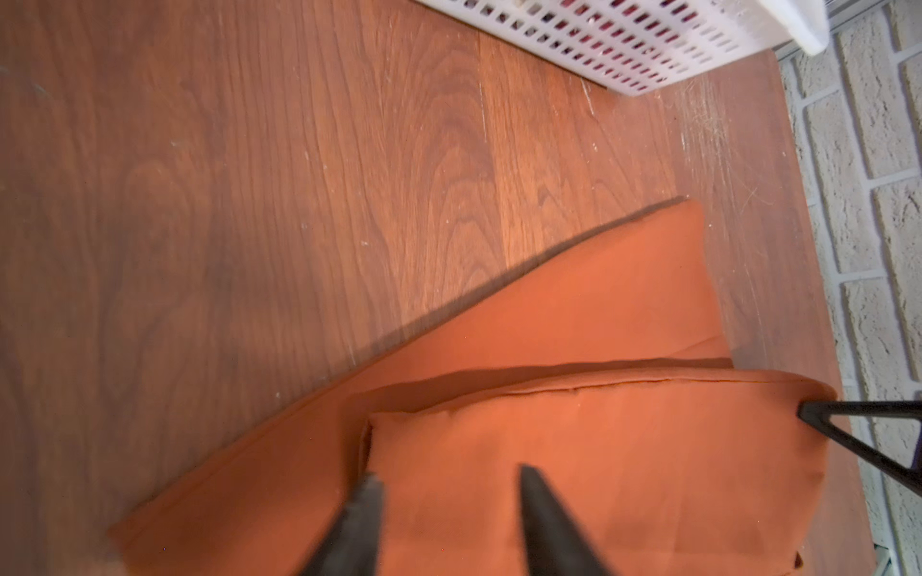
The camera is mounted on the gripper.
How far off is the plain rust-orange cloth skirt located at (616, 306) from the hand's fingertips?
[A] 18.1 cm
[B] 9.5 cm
A
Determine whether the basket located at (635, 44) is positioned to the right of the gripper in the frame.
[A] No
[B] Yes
B
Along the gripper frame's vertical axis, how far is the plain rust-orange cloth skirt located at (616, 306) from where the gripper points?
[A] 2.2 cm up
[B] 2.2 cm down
B
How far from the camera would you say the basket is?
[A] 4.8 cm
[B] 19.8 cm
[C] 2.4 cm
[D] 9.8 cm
B
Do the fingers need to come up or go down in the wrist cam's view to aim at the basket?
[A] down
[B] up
B
